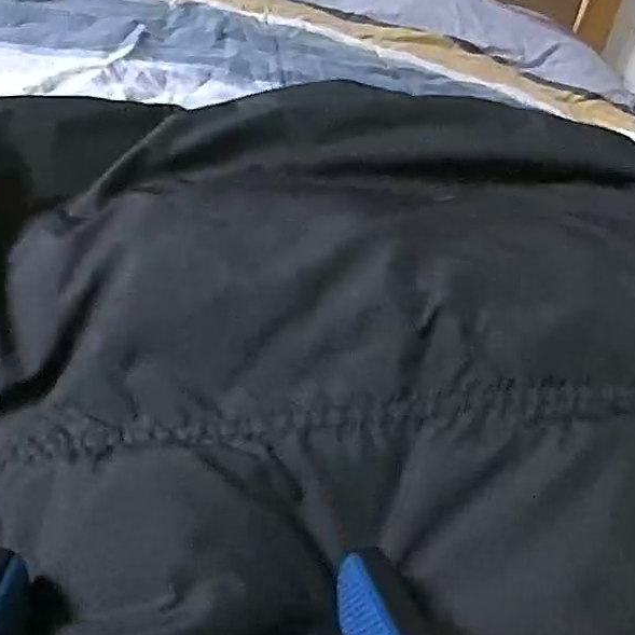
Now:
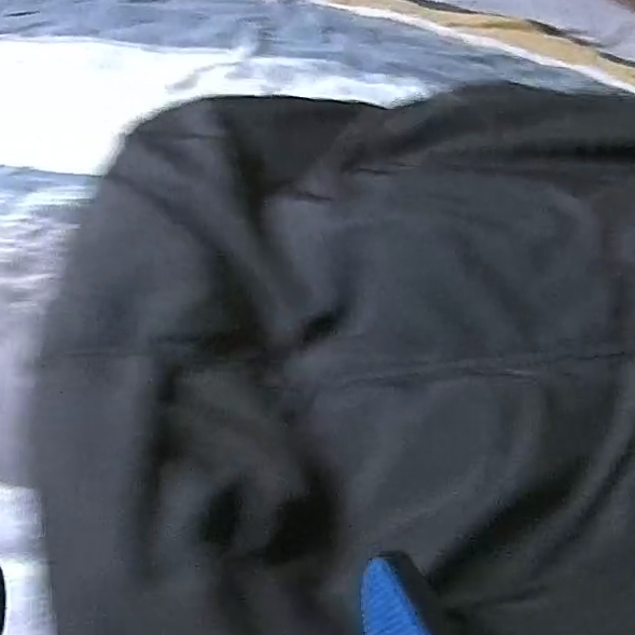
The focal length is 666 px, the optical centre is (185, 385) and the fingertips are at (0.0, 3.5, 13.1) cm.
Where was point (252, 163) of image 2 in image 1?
[16, 178]
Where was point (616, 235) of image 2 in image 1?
[424, 267]
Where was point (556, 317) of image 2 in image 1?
[319, 371]
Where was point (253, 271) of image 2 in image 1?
out of view
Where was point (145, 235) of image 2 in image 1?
out of view
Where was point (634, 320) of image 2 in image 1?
[434, 375]
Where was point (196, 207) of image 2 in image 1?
out of view
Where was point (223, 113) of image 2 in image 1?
out of view
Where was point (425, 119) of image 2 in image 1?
[227, 125]
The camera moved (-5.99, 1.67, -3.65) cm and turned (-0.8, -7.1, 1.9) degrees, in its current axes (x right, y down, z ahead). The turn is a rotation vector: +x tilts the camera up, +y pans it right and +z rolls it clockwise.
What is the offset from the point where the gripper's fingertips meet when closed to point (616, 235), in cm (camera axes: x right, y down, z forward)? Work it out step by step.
Match in image 1: (424, 267)
Lens distortion: too large to triangulate
Depth ~ 17.6 cm
Right of the camera ~ 13.8 cm
Down from the camera ~ -4.8 cm
Offset = (right, down, depth) - fingertips = (13.8, -4.8, 17.6) - (0.0, 3.5, 13.1) = (13.8, -8.3, 4.5) cm
Between the fingers? no
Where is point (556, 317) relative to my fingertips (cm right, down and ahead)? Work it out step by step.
Match in image 1: (319, 371)
Lens distortion: too large to triangulate
Depth ~ 16.8 cm
Right of the camera ~ 10.6 cm
Down from the camera ~ -1.9 cm
Offset = (right, down, depth) - fingertips = (10.6, -1.9, 16.8) - (0.0, 3.5, 13.1) = (10.6, -5.4, 3.7) cm
Between the fingers? no
